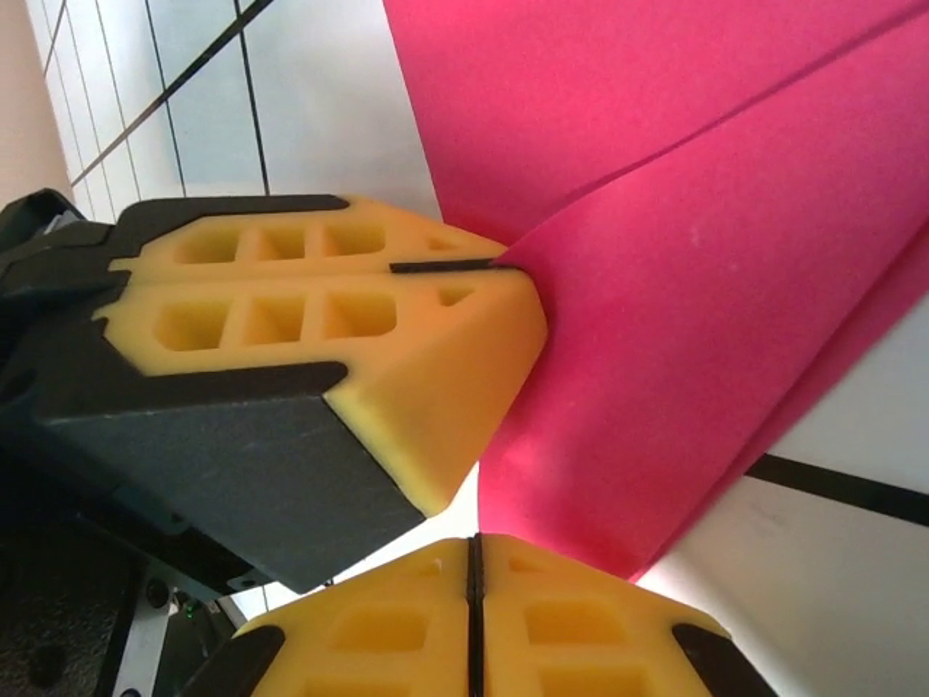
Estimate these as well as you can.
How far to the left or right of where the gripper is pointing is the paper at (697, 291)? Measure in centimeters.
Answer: Right 2.9 centimeters
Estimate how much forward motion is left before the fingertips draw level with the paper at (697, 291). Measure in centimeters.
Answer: About 0.5 centimeters
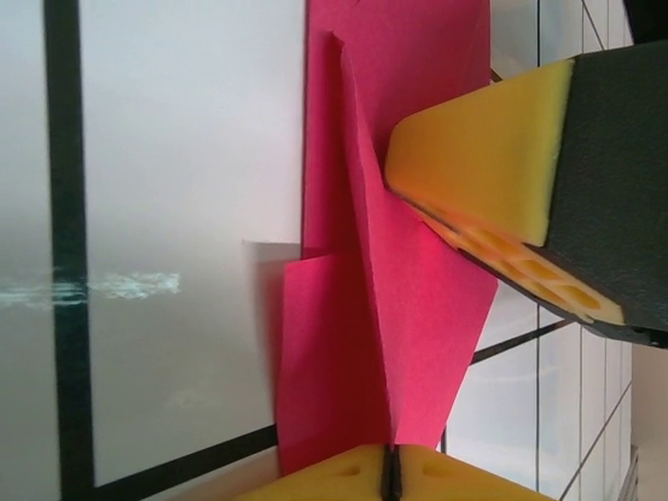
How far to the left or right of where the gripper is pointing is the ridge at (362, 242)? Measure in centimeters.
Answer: Left 0.6 centimeters
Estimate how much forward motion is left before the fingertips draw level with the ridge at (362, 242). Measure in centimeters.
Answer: About 2.5 centimeters
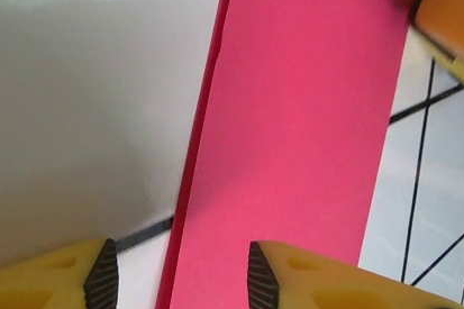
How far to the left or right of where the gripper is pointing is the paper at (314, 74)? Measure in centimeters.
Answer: Right 3.9 centimeters
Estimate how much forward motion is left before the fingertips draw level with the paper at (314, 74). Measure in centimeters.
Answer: About 5.2 centimeters
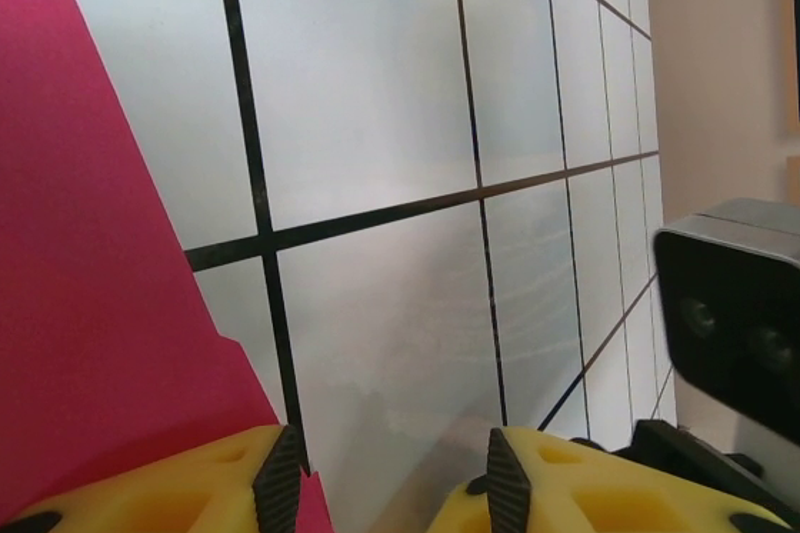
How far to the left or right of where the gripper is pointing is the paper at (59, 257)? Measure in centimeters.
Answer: Left 4.3 centimeters
